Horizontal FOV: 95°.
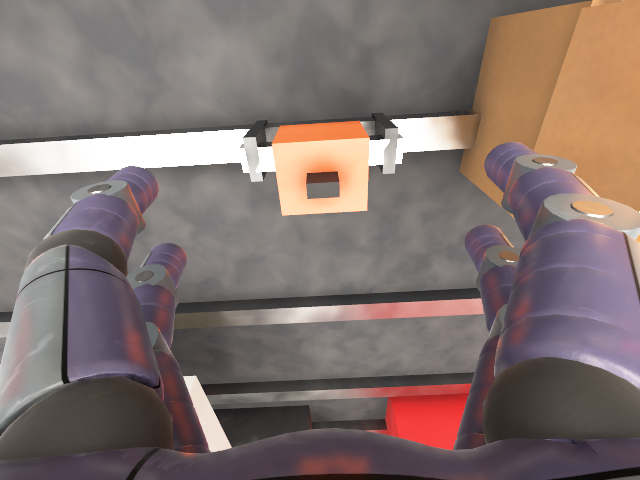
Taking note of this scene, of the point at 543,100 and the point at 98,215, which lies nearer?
the point at 98,215

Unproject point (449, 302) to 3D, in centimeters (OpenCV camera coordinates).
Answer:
(17.2, 8.3, 38.9)

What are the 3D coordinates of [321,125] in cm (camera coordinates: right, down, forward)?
(0.1, -8.4, 21.5)

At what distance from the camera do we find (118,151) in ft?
0.904

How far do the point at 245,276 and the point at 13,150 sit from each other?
0.256 metres

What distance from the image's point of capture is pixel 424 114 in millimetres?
274

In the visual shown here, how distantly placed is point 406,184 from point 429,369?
35.2 centimetres

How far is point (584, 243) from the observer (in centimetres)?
6.3

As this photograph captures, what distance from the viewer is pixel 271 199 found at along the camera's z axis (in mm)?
326

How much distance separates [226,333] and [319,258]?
201 mm

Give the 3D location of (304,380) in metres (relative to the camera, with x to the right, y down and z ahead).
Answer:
(-0.027, 0.248, 0.516)

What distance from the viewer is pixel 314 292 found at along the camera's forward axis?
0.403 m

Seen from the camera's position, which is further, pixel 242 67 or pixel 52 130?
pixel 52 130

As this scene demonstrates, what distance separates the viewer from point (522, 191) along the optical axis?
100mm

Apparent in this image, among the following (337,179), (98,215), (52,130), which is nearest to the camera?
(98,215)

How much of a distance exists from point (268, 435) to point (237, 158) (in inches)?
19.35

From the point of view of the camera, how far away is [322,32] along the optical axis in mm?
244

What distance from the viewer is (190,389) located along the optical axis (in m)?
0.266

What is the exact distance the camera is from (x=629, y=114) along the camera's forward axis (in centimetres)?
12.8

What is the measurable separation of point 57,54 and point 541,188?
0.363 meters

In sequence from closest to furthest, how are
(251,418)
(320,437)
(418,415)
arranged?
(320,437)
(418,415)
(251,418)

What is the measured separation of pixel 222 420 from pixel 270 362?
0.178 meters

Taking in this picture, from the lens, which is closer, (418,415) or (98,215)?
(98,215)
